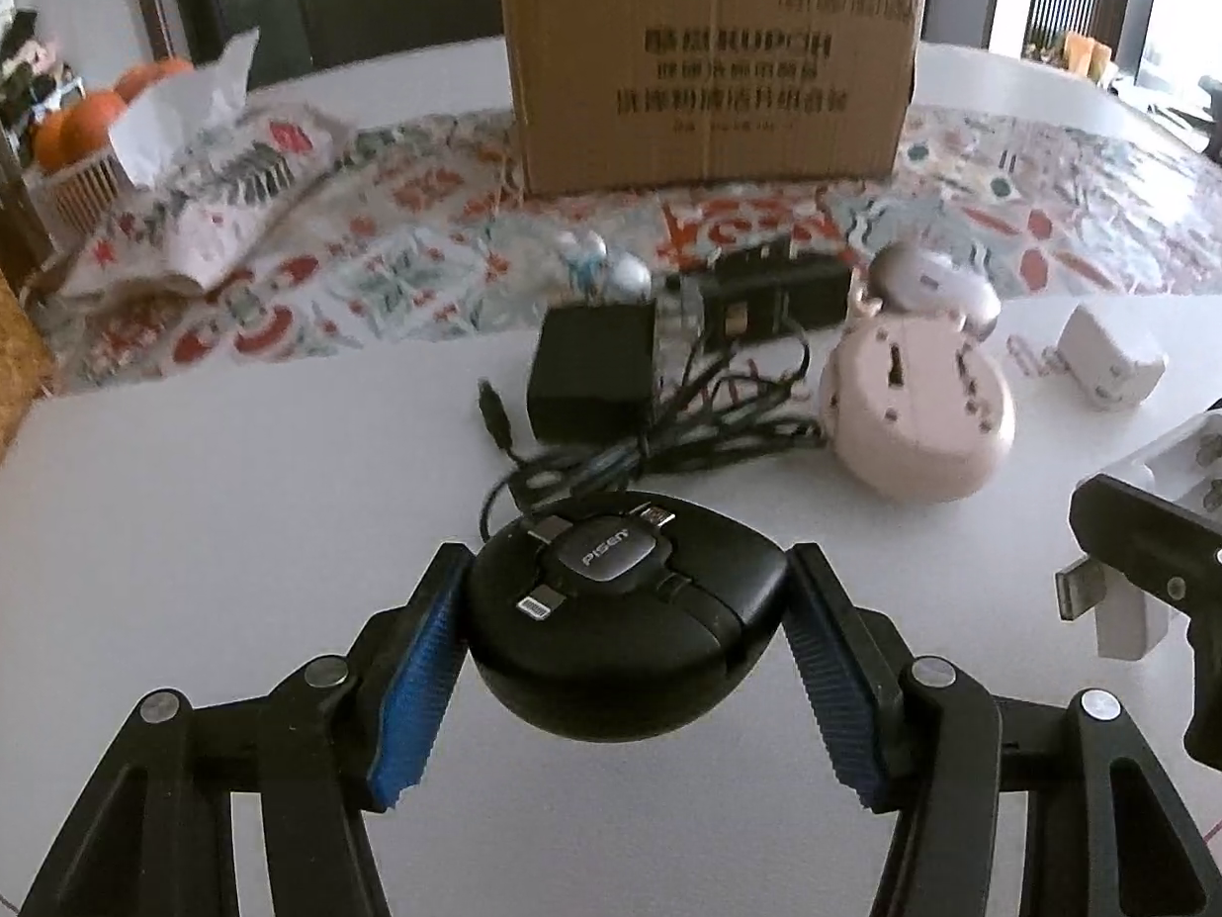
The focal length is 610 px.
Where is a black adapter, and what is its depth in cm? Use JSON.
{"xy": [593, 373], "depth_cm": 19.4}
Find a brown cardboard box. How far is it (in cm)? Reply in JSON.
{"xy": [664, 51], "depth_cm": 26.8}
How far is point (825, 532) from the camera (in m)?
0.184
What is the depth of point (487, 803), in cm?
13.0
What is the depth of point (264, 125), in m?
0.321
